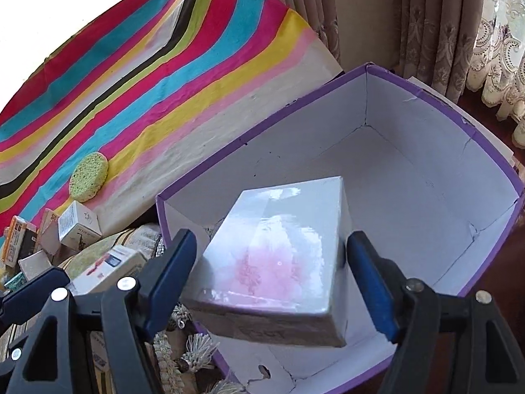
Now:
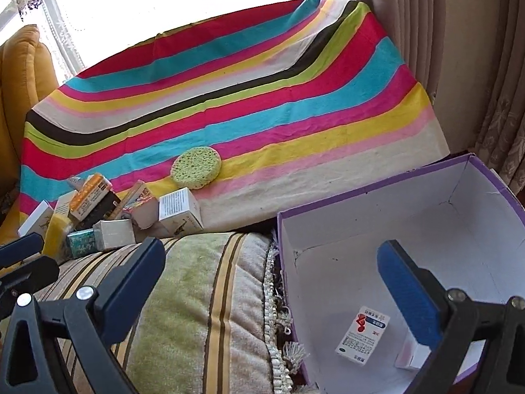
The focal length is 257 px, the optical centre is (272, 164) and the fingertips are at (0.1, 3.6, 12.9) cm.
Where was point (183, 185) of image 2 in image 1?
[77, 199]
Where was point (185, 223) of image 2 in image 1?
[81, 236]
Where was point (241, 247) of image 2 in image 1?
[127, 244]
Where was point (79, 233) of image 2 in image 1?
[13, 279]
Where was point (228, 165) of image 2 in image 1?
[114, 163]
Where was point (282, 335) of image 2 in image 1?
[180, 329]
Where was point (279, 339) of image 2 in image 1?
[182, 333]
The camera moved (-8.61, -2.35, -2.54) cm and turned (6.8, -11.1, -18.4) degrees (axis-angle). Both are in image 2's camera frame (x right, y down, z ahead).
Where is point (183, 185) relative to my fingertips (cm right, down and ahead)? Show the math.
In image 1: (77, 199)
Lens distortion: too large to triangulate
Depth by eye ~ 33.7 cm
Right of the camera ~ -12.2 cm
Down from the camera ~ 2.9 cm
From the fingertips = (right, down, depth) - fingertips = (-12.2, 2.9, 33.7) - (0.1, 3.6, 12.9) = (-12.3, -0.7, 20.8) cm
Between the fingers? no
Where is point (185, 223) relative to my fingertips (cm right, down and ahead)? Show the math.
In image 1: (81, 236)
Lens distortion: too large to triangulate
Depth by eye ~ 27.4 cm
Right of the camera ~ -9.9 cm
Down from the camera ~ 6.6 cm
From the fingertips = (right, down, depth) - fingertips = (-9.9, 6.6, 27.4) - (0.1, 3.6, 12.9) = (-10.0, 3.0, 14.5) cm
Between the fingers? no
